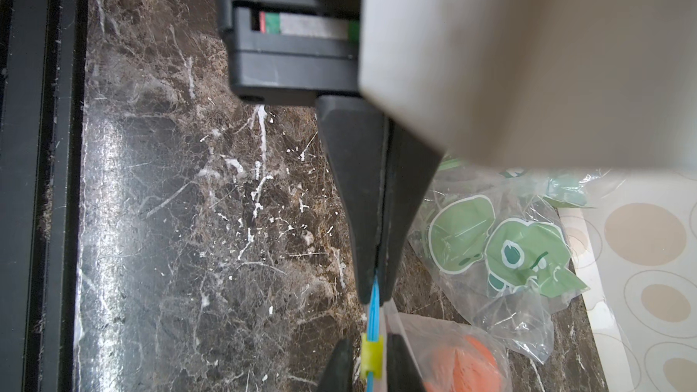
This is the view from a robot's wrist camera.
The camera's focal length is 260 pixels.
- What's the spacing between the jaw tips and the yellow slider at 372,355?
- I'd put it at 0.7 centimeters.
